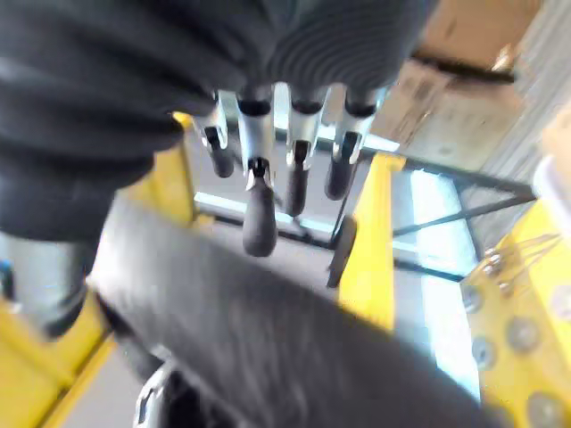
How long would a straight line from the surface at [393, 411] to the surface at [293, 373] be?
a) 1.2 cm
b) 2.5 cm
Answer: b)
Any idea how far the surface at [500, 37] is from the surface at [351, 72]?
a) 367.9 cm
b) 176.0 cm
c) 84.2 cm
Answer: b)
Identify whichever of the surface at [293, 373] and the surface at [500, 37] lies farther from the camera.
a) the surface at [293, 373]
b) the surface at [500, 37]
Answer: b)
